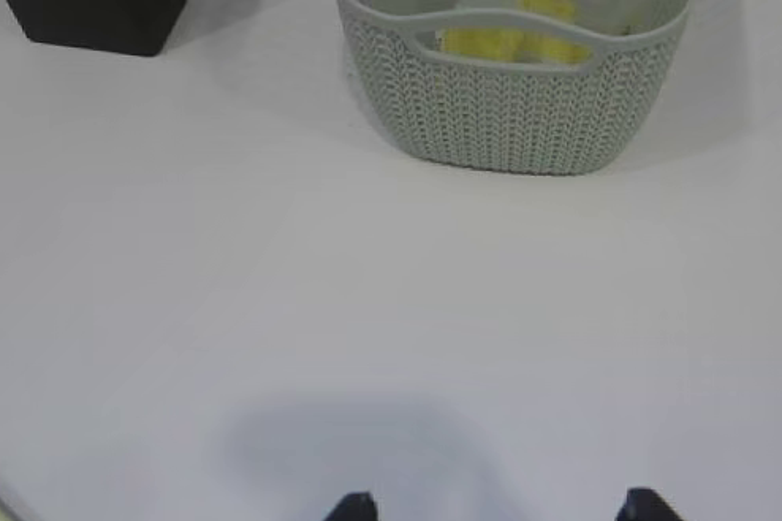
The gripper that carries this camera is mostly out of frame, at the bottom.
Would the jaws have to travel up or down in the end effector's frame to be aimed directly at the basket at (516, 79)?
Up
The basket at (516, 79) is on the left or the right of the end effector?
Right
